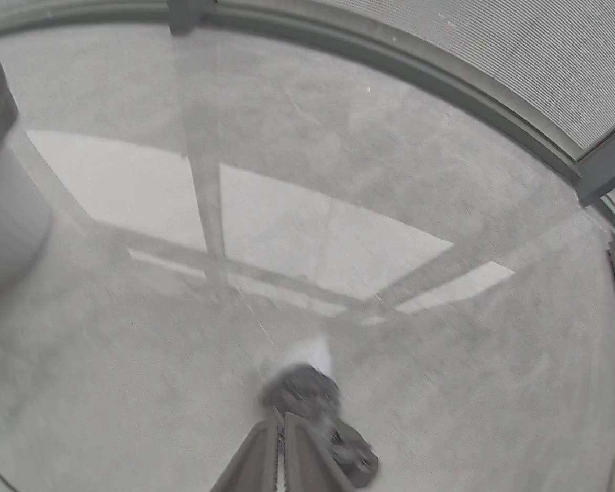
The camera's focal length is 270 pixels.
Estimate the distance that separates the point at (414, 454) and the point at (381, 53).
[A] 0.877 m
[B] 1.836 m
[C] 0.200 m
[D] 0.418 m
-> A
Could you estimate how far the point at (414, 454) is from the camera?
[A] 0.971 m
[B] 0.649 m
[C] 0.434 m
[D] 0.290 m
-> D
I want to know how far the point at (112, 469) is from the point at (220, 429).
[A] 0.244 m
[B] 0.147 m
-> B
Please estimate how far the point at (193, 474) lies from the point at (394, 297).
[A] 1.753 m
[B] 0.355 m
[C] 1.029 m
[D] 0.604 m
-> B
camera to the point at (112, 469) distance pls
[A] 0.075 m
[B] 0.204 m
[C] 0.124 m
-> B
